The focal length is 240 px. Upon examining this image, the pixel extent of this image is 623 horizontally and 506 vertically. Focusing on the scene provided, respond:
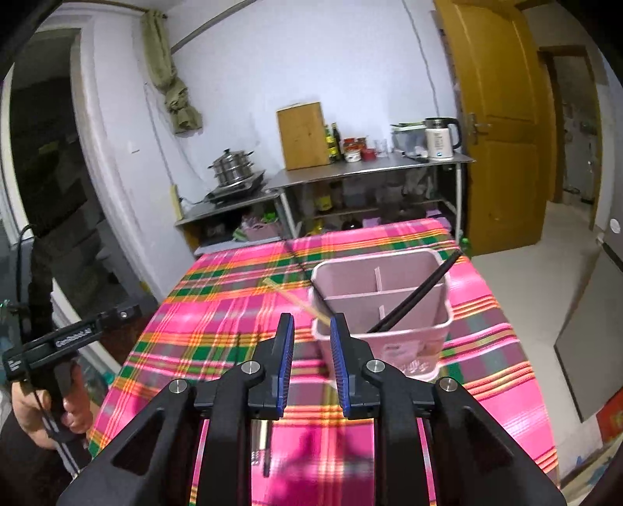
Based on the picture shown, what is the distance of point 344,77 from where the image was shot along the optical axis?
1236 millimetres

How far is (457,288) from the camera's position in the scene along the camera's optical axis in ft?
1.225

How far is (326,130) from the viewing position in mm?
1424

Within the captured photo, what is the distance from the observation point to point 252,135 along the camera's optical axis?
151.9 centimetres

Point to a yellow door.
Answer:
(502,128)

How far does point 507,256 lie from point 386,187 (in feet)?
3.491

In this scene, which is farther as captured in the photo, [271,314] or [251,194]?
[251,194]

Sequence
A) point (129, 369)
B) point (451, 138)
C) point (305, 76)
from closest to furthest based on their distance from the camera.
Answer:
point (129, 369)
point (451, 138)
point (305, 76)

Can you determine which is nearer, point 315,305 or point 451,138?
point 315,305

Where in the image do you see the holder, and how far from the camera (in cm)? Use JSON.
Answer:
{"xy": [409, 350], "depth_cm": 23.1}

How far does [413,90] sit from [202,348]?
5.912 feet

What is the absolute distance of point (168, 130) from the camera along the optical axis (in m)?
1.279

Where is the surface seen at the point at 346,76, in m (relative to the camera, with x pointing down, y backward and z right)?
(-1.229, -1.233, 0.240)

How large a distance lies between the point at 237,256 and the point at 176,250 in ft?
3.177

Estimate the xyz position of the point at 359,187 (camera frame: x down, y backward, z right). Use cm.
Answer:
(-49.9, -152.8, 32.7)

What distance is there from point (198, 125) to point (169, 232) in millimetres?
848

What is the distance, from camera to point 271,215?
137.7 centimetres

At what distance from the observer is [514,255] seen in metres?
1.310

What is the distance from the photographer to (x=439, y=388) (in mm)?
64
